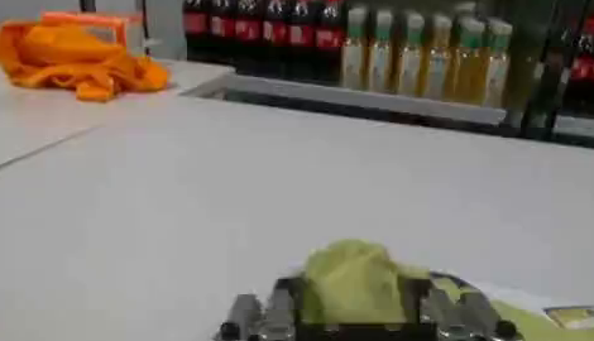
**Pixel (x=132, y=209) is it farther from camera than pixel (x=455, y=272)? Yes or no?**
Yes

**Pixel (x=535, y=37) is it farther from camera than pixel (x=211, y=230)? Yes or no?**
Yes

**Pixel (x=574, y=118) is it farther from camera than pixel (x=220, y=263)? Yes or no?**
Yes

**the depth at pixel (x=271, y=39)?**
Around 108.8 cm

